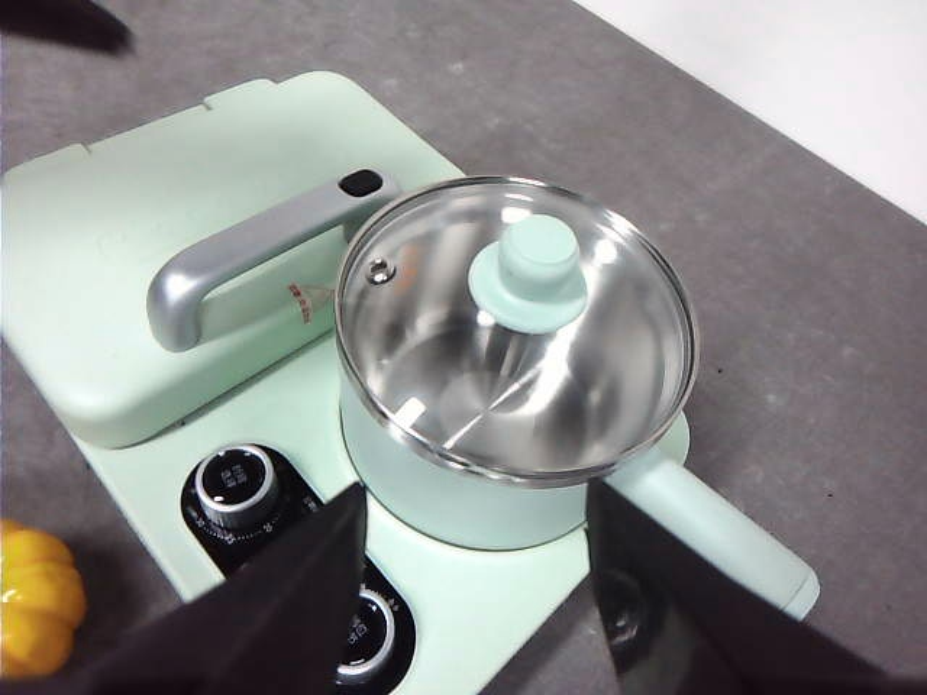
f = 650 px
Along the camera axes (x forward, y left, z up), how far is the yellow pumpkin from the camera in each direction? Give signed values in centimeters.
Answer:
[27.7, 18.3, -11.0]
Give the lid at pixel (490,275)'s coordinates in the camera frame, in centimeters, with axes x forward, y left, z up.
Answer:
[25.7, -0.6, 2.7]
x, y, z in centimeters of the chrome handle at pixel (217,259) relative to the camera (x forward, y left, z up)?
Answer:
[29.3, 11.5, 3.8]
